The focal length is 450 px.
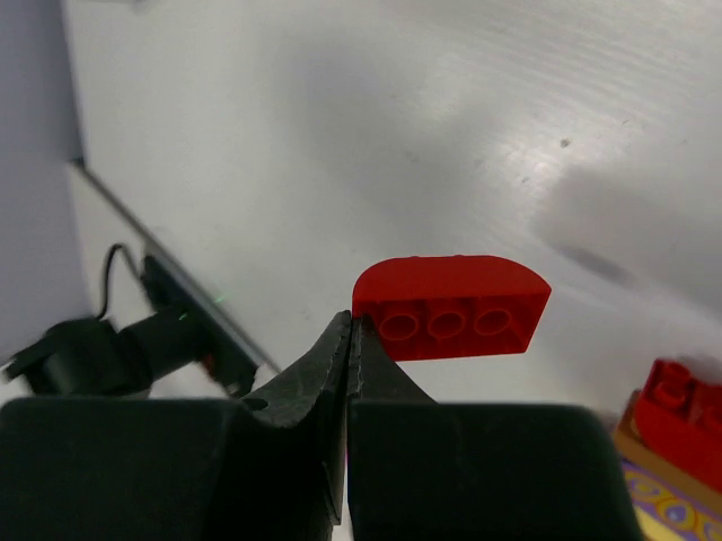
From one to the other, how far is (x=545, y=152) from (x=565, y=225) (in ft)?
0.104

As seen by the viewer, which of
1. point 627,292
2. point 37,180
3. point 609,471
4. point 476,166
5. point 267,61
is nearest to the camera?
point 609,471

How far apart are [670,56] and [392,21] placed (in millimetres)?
117

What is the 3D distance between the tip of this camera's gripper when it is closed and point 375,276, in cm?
1.8

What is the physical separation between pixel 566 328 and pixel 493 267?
7.6 cm

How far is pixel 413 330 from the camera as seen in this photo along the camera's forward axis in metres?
0.142

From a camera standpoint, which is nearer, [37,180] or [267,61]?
[267,61]

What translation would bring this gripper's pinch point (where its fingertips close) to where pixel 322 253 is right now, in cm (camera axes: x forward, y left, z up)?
(14.8, 2.7, 2.9)

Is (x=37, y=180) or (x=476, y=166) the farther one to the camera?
(x=37, y=180)

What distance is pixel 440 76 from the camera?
0.651 feet

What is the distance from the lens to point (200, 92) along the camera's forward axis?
1.078 feet

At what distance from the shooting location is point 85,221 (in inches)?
23.47

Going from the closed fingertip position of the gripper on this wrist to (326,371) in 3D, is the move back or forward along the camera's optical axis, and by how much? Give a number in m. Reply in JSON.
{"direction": "back", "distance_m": 0.057}

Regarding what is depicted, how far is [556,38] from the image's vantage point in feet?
0.535

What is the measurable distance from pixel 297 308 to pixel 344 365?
9.72 inches

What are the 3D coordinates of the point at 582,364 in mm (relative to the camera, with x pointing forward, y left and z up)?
(200, -97, -44)

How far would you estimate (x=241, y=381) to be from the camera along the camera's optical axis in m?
0.434

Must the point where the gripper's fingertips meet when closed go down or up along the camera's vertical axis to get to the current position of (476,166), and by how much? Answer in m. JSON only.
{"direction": "up", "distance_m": 0.065}

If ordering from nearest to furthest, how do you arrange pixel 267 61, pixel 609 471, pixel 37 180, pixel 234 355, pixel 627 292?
1. pixel 609 471
2. pixel 627 292
3. pixel 267 61
4. pixel 234 355
5. pixel 37 180

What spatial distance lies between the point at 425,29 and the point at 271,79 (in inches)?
4.57

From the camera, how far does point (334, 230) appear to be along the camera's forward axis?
0.924 ft

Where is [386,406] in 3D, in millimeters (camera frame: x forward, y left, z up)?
(34, -1, -10)

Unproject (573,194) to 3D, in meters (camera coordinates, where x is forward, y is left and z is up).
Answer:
(0.178, -0.082, 0.030)

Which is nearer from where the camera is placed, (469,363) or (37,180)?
(469,363)

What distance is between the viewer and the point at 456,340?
0.479 ft

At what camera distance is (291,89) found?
26.3 centimetres

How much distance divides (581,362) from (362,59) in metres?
0.181
